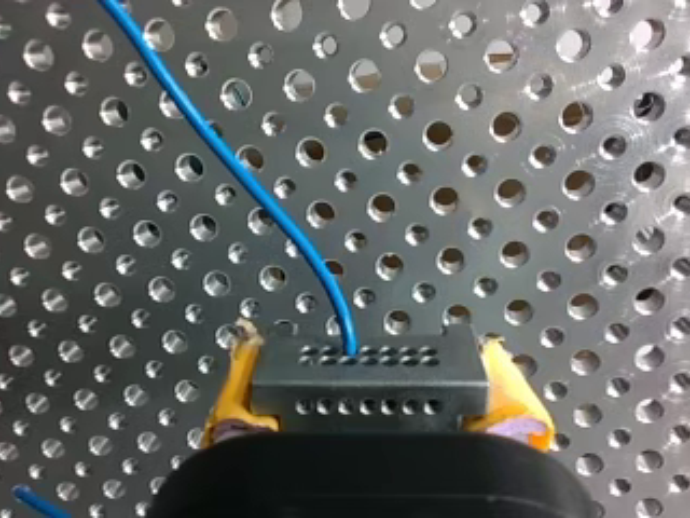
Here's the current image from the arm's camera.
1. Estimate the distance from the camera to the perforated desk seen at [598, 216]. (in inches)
7.9 in.
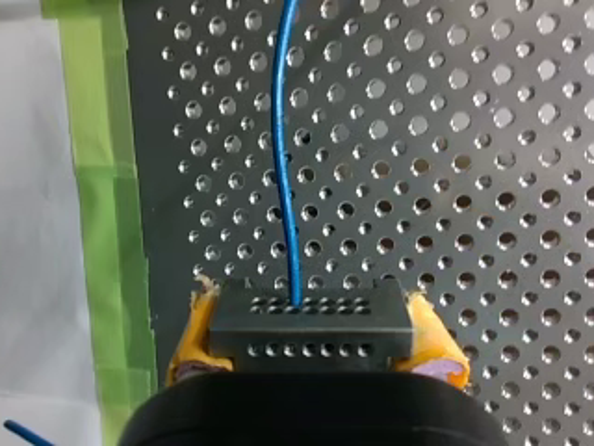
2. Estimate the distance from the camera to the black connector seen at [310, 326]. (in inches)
4.3 in.
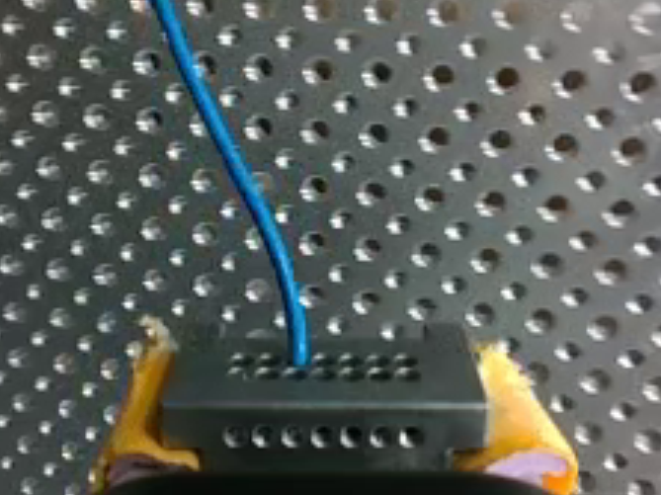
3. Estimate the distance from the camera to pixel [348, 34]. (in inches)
11.4 in.
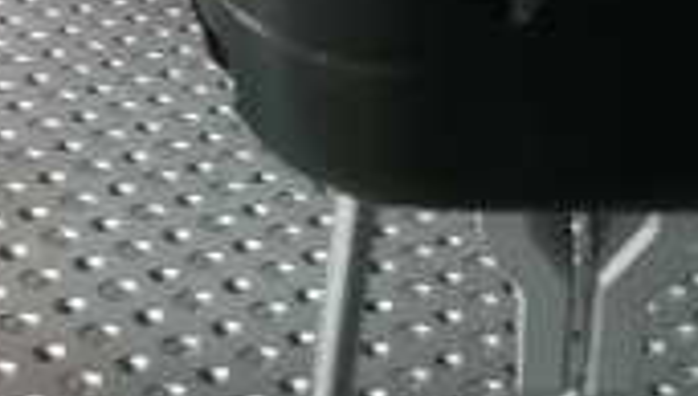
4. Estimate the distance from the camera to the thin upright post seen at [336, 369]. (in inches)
9.6 in.
